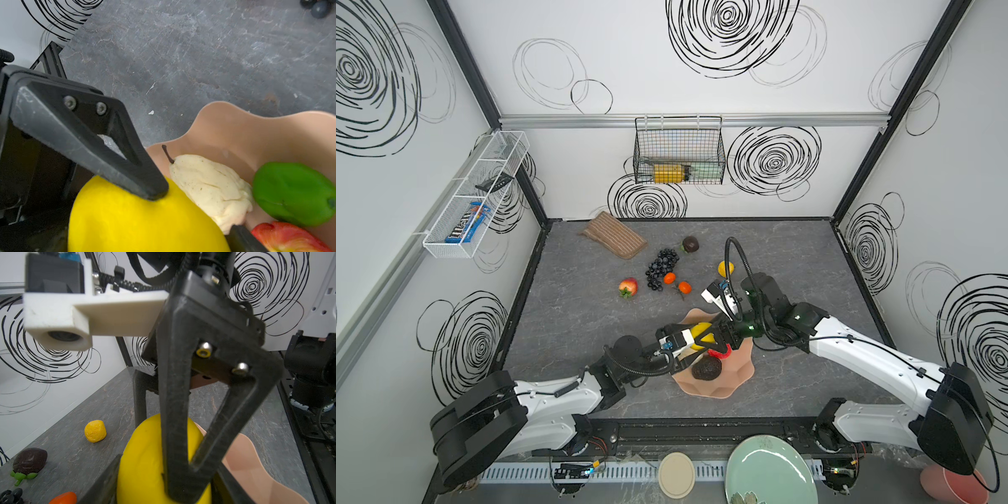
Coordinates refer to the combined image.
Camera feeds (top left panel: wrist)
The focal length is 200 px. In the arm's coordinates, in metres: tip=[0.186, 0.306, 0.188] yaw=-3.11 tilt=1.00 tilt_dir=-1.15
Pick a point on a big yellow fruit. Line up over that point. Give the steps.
Big yellow fruit: pixel (150, 247)
Spot straight below the gripper: (148, 235)
Offset right in the image ≈ 0.015 m
Offset up in the image ≈ -0.001 m
Image right, in the arm's axes = (cos(yaw), sin(yaw)) = (cos(-3.11), sin(-3.11)) = (-1.000, -0.032)
Image up, in the arm's axes = (-sin(yaw), cos(yaw)) = (0.032, -1.000)
Move = offset right × image right + offset up × image up = 0.015 × (-1.000, -0.032) + (-0.001) × (0.032, -1.000) = (-0.015, 0.001) m
New position = tip + move = (0.186, 0.306) + (-0.015, 0.001) = (0.171, 0.307) m
Distance to move = √((-0.015)² + 0.001²) = 0.015 m
Lined up to begin with (within 0.02 m)? 0.015 < 0.02, so yes
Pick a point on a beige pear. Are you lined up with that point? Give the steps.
Beige pear: pixel (210, 188)
Spot straight below the gripper: (148, 235)
Offset right in the image ≈ 0.004 m
Offset up in the image ≈ 0.029 m
Image right, in the arm's axes = (cos(yaw), sin(yaw)) = (cos(-3.11), sin(-3.11)) = (-1.000, -0.032)
Image up, in the arm's axes = (-sin(yaw), cos(yaw)) = (0.032, -1.000)
Move = offset right × image right + offset up × image up = 0.004 × (-1.000, -0.032) + 0.029 × (0.032, -1.000) = (-0.003, -0.029) m
New position = tip + move = (0.186, 0.306) + (-0.003, -0.029) = (0.183, 0.277) m
Distance to move = √((-0.003)² + (-0.029)²) = 0.029 m
Lined up (within 0.02 m)? 0.029 ≥ 0.02, so no
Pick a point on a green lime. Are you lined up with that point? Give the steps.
Green lime: pixel (294, 192)
Spot straight below the gripper: (148, 235)
Offset right in the image ≈ 0.068 m
Offset up in the image ≈ 0.022 m
Image right, in the arm's axes = (cos(yaw), sin(yaw)) = (cos(-3.11), sin(-3.11)) = (-1.000, -0.032)
Image up, in the arm's axes = (-sin(yaw), cos(yaw)) = (0.032, -1.000)
Move = offset right × image right + offset up × image up = 0.068 × (-1.000, -0.032) + 0.022 × (0.032, -1.000) = (-0.067, -0.024) m
New position = tip + move = (0.186, 0.306) + (-0.067, -0.024) = (0.119, 0.282) m
Distance to move = √((-0.067)² + (-0.024)²) = 0.071 m
Lined up (within 0.02 m)? 0.071 ≥ 0.02, so no
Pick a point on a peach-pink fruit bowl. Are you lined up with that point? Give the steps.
Peach-pink fruit bowl: pixel (276, 128)
Spot straight below the gripper: (148, 235)
Offset right in the image ≈ 0.069 m
Offset up in the image ≈ 0.080 m
Image right, in the arm's axes = (cos(yaw), sin(yaw)) = (cos(-3.11), sin(-3.11)) = (-1.000, -0.032)
Image up, in the arm's axes = (-sin(yaw), cos(yaw)) = (0.032, -1.000)
Move = offset right × image right + offset up × image up = 0.069 × (-1.000, -0.032) + 0.080 × (0.032, -1.000) = (-0.066, -0.082) m
New position = tip + move = (0.186, 0.306) + (-0.066, -0.082) = (0.120, 0.224) m
Distance to move = √((-0.066)² + (-0.082)²) = 0.105 m
Lined up (within 0.02 m)? 0.105 ≥ 0.02, so no
